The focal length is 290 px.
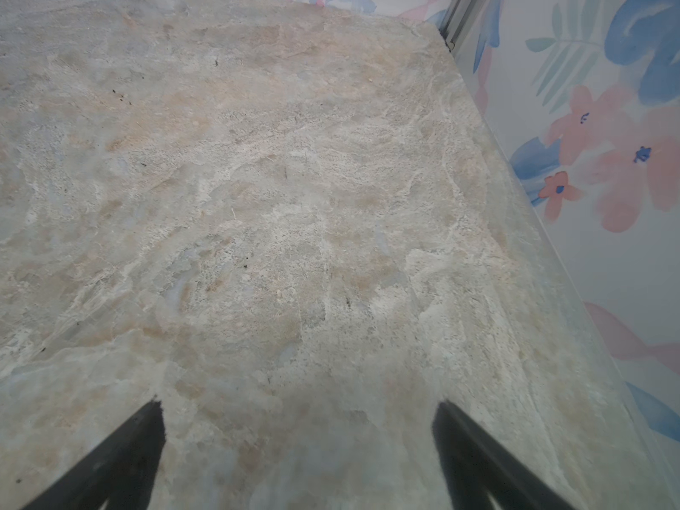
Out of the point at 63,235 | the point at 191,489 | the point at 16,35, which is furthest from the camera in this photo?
the point at 16,35

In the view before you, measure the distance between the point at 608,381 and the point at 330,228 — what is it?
0.228m

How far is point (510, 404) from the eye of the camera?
20.5cm

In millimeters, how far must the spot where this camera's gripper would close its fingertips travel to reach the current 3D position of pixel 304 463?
88

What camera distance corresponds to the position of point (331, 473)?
16.1cm

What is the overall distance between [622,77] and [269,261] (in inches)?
14.02

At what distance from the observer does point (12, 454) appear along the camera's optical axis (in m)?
0.127

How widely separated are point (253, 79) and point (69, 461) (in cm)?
32.6

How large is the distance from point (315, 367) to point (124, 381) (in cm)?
11.4

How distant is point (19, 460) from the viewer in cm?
12.6

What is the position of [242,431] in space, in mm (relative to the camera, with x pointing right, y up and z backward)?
(-57, -94, -158)

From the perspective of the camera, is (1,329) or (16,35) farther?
(16,35)

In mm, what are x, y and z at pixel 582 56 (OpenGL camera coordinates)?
(246, 190, -323)

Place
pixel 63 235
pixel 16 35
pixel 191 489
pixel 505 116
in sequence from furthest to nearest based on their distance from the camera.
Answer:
pixel 505 116
pixel 16 35
pixel 63 235
pixel 191 489

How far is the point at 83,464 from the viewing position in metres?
0.061

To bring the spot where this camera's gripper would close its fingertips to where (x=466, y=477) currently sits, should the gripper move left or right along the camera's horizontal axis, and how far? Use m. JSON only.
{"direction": "right", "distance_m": 0.046}

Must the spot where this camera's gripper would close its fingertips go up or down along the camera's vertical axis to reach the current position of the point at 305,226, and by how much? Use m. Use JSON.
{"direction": "up", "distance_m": 0.072}

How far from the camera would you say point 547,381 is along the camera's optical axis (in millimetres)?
219

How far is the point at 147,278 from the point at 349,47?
34.9 centimetres

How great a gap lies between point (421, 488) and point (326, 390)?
2.83 inches

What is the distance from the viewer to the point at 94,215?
7.57 inches

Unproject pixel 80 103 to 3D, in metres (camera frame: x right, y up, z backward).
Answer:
(-0.236, 0.129, -0.233)

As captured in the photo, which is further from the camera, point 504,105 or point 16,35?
point 504,105

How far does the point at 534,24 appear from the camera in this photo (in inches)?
14.71

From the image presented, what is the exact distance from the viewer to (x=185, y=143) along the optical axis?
0.790 ft

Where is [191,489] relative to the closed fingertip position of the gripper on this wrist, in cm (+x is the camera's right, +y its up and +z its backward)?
(-6.7, -6.3, -4.6)

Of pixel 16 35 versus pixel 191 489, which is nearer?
pixel 191 489
